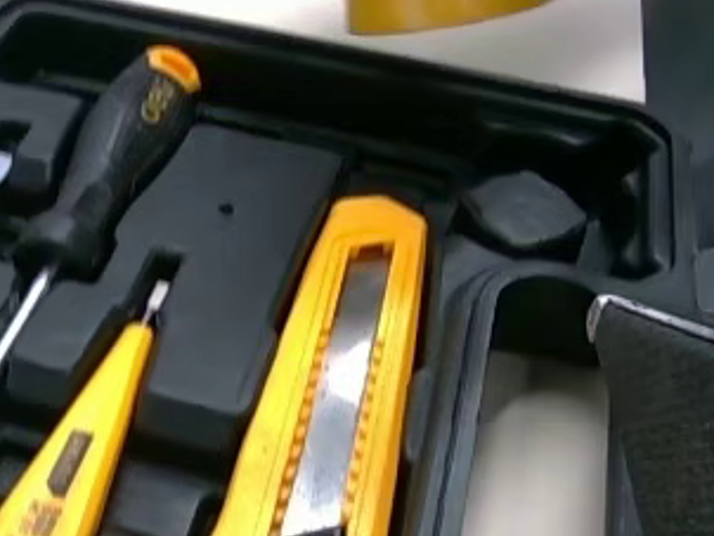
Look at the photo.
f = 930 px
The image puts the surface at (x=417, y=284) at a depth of 21.8 centimetres.
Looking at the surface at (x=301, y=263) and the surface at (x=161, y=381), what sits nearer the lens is the surface at (x=161, y=381).
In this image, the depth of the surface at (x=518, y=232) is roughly 23.6 centimetres.
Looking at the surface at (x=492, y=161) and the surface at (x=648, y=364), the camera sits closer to the surface at (x=648, y=364).
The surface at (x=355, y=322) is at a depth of 20.6 centimetres.
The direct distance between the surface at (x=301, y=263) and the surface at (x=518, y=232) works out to 5.4 centimetres.
